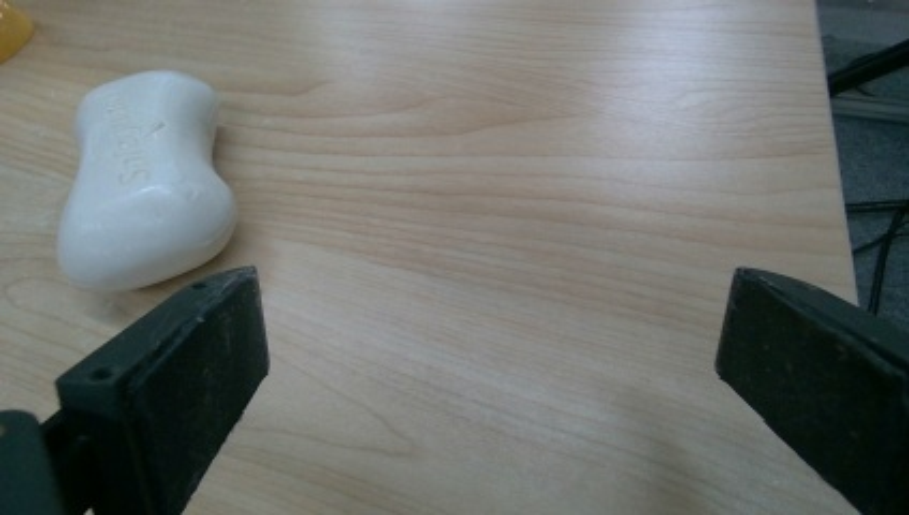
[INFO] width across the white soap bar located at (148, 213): 4.2 cm
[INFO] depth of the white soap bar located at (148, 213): 13.1 cm
